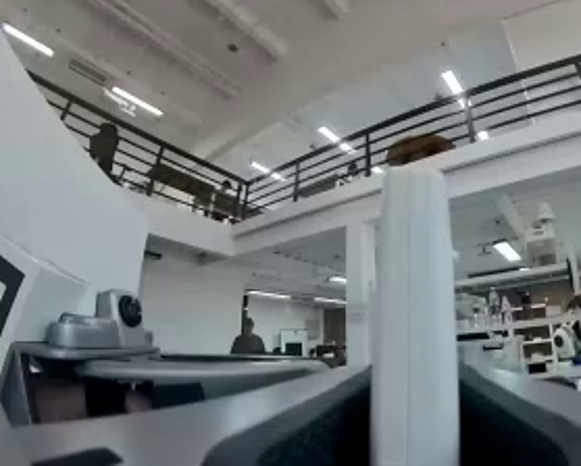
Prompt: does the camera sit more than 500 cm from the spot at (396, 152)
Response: no

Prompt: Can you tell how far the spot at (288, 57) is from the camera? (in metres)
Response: The depth is 5.926 m.

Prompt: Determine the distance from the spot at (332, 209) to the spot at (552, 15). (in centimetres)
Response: Approximately 388.8 cm.

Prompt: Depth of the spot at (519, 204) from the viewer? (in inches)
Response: 125.3 in, roughly.

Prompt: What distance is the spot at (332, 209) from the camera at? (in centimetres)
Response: 384.3 cm.

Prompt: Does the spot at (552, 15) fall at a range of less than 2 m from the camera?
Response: no

